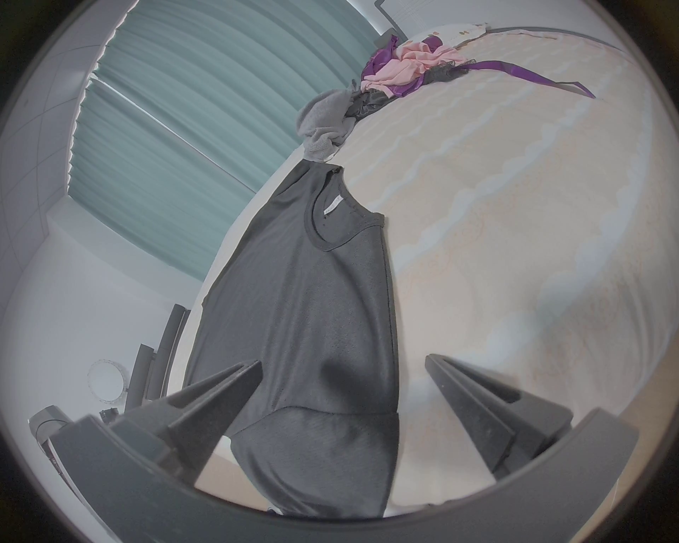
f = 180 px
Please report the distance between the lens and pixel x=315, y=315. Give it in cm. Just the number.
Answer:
14.5
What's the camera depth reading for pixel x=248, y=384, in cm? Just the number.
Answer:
7.7
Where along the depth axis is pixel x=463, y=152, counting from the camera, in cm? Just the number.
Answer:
12.2
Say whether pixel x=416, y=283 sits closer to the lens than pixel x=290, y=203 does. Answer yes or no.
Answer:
Yes
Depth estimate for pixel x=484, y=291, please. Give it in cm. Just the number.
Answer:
7.5
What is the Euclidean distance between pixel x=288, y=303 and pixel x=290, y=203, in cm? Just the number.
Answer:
23.3
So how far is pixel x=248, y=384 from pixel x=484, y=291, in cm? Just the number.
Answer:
12.5
